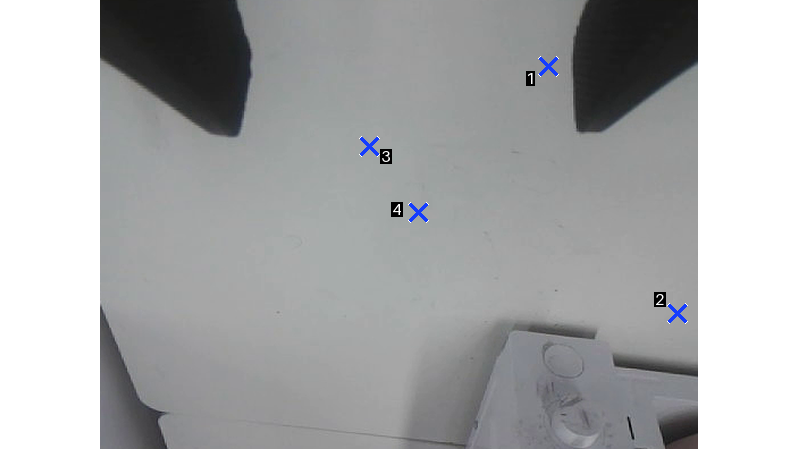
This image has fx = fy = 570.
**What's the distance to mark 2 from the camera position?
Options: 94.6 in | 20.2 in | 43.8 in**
20.2 in

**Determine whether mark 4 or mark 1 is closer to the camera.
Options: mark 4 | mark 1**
mark 1

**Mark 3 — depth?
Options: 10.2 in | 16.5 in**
16.5 in

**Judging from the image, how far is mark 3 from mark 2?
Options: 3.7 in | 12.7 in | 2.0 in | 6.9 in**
12.7 in

